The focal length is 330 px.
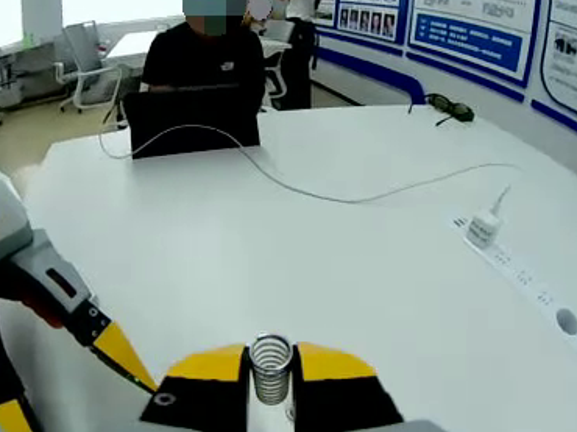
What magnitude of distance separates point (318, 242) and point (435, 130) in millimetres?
548

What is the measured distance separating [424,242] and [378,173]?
17.2 cm

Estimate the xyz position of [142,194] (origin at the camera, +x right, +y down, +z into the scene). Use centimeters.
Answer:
(-20.2, -2.8, 42.4)

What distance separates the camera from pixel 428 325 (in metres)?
0.28

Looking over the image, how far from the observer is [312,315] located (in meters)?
0.29

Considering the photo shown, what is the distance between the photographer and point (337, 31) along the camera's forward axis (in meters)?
3.35

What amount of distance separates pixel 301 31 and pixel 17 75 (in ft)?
12.24

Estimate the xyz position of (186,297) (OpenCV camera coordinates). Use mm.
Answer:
(-94, 77, 291)

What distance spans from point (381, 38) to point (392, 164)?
9.234 ft

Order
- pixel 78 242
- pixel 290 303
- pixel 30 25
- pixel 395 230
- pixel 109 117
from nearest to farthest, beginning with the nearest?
pixel 290 303
pixel 78 242
pixel 395 230
pixel 109 117
pixel 30 25

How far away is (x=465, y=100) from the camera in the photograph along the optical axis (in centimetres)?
209.8

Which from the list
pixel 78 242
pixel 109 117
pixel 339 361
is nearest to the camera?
pixel 339 361

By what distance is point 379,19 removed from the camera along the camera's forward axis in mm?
2666

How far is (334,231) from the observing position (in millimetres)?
389

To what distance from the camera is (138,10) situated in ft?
11.09

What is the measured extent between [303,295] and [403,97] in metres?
2.88

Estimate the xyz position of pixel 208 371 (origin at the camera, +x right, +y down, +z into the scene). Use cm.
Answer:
(-2.2, 4.4, 8.3)

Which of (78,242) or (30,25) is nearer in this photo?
(78,242)

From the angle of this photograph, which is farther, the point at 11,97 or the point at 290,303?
the point at 11,97

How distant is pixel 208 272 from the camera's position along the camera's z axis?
0.32m

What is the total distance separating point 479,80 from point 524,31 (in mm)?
536

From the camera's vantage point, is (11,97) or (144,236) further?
(11,97)

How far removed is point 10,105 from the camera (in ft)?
9.80
